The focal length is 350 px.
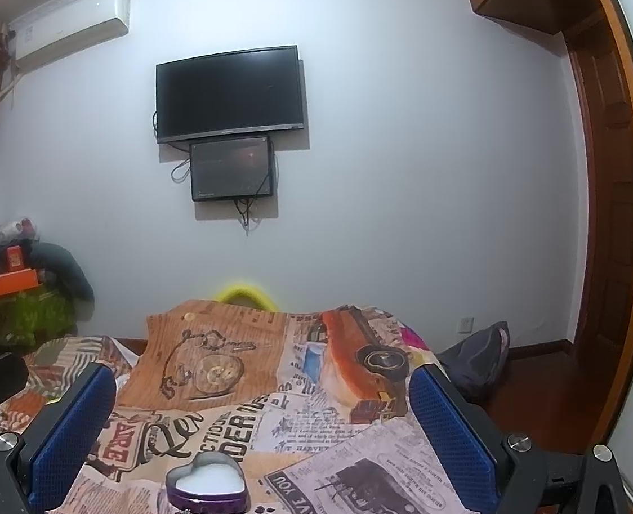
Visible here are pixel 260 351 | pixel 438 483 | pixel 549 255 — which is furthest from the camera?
pixel 549 255

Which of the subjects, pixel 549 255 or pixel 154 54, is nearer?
pixel 154 54

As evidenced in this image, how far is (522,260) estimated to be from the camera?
1759 millimetres

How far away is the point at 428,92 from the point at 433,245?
2.606 ft

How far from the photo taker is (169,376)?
0.771 metres

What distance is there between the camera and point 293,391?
68.9 centimetres

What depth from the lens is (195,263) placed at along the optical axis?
1.696m

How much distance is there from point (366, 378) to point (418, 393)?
76.7 centimetres

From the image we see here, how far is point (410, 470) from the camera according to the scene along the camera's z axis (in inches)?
15.36

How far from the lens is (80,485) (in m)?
0.310

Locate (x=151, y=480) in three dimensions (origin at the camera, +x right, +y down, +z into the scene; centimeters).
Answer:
(-20.8, 30.0, 35.5)

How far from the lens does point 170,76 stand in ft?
4.830

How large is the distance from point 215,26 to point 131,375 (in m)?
1.713

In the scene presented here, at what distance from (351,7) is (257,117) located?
845mm

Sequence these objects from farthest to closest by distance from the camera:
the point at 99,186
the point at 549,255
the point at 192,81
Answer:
the point at 549,255, the point at 99,186, the point at 192,81

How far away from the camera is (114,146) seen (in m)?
1.580

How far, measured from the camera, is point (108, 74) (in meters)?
1.513

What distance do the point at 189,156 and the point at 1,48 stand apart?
68.33 inches

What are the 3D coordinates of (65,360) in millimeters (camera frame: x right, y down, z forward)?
(-924, 388, 1008)

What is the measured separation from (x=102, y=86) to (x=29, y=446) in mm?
2107

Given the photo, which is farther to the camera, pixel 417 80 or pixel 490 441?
pixel 417 80

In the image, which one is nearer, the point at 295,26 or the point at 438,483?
the point at 438,483

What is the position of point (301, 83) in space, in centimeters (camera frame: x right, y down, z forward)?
(-4.7, -85.6, 156.7)
